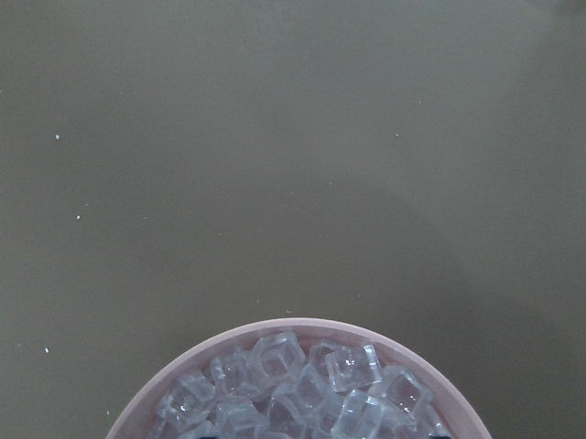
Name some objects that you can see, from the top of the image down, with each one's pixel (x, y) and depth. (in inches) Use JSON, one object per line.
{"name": "clear plastic cube", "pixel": [318, 351], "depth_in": 8.9}
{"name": "clear plastic cube", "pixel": [273, 360], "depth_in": 8.7}
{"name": "clear plastic cube", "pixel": [357, 367], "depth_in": 8.4}
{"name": "clear plastic cube", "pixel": [233, 379], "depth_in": 8.8}
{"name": "clear plastic cube", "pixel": [397, 387], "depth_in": 8.5}
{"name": "clear plastic cube", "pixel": [303, 398], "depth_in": 8.8}
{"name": "clear plastic cube", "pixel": [190, 399], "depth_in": 8.6}
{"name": "clear plastic cube", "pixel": [328, 414], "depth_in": 8.8}
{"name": "clear plastic cube", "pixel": [362, 415], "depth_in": 8.7}
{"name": "clear plastic cube", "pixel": [280, 418], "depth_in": 9.1}
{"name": "pink bowl", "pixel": [135, 420], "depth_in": 7.9}
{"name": "clear plastic cube", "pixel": [234, 420], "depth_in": 8.8}

